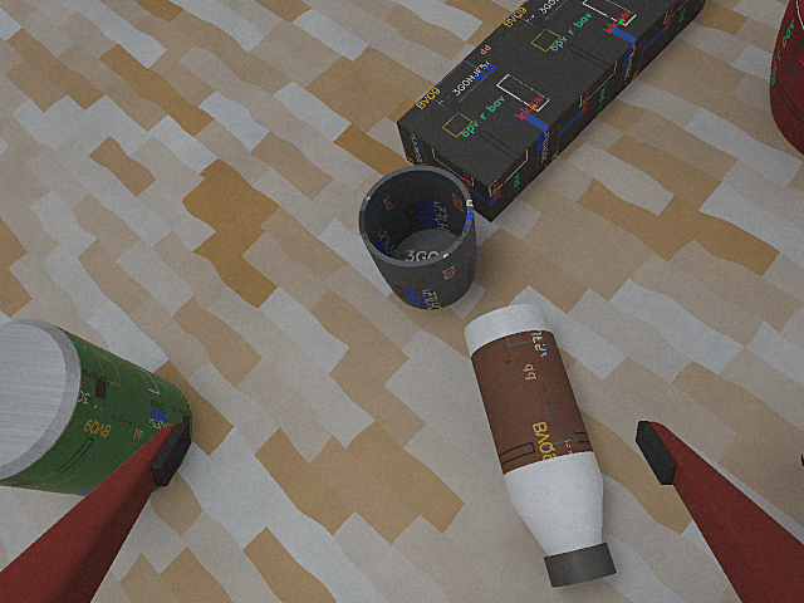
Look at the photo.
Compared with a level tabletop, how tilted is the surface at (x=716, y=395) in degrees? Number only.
0
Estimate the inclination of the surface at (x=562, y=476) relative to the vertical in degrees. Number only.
83
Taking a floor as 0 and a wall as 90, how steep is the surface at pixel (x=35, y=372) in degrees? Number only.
0
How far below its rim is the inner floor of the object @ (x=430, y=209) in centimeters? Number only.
6.1
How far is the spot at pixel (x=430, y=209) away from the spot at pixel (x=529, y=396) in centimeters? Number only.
13.0
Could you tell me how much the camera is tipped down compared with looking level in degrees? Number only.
66
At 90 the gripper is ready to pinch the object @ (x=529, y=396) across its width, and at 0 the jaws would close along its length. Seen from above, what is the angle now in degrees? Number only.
78
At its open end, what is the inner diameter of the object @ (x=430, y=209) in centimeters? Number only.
5.4
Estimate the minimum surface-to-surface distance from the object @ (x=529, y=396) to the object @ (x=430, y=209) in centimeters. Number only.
2.6
